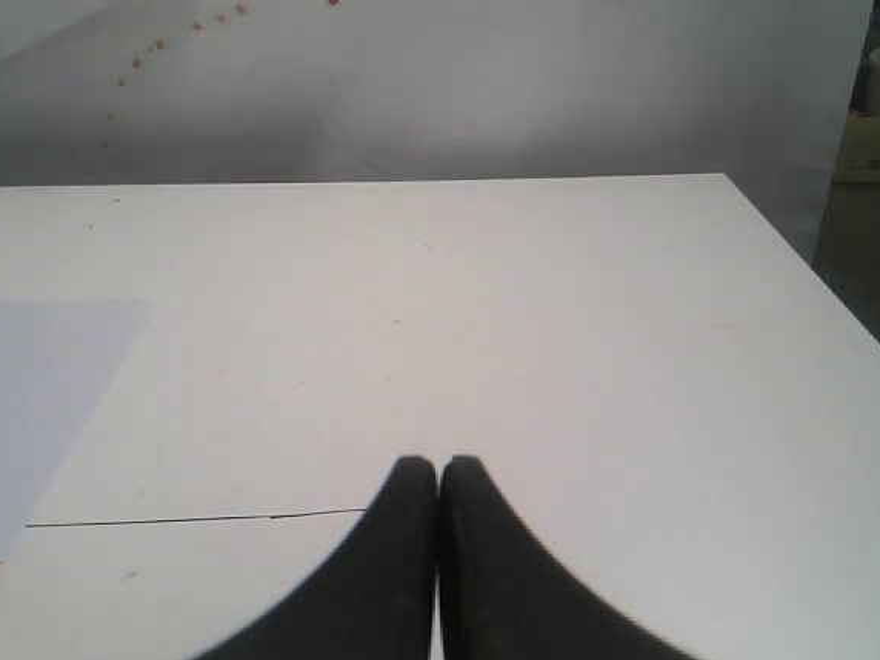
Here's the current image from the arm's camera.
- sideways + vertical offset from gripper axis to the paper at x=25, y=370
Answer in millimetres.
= 229 left and 98 down
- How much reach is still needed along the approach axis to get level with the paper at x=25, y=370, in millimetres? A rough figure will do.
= 310
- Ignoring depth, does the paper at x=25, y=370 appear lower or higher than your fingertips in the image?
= higher
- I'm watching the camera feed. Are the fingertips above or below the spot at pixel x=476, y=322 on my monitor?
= below
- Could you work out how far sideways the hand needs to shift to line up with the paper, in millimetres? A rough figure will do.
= 229 left
